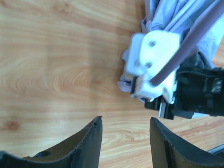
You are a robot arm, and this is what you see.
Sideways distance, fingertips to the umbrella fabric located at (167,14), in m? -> right 0.068 m
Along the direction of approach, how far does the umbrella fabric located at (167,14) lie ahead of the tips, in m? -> 0.213 m
